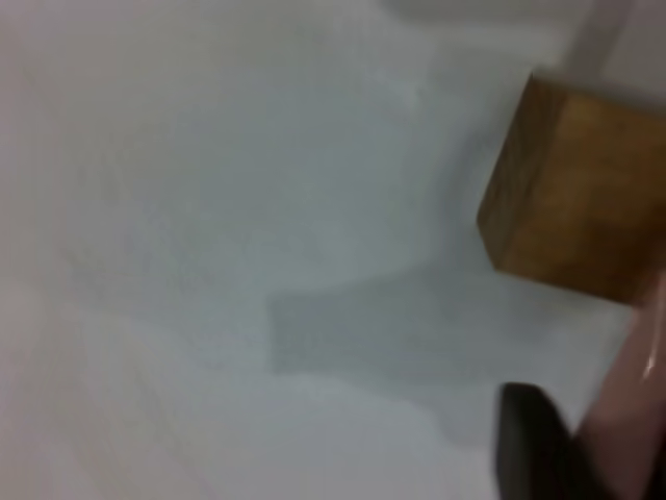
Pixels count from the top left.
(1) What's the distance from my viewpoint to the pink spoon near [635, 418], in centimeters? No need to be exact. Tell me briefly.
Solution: Close to 11 centimetres.
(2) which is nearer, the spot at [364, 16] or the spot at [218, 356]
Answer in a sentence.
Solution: The spot at [364, 16] is closer.
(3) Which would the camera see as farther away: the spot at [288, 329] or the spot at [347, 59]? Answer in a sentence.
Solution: That's the spot at [288, 329].
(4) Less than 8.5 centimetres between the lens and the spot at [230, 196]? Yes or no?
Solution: no
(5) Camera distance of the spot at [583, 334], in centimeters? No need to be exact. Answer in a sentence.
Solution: It's 15 centimetres away.
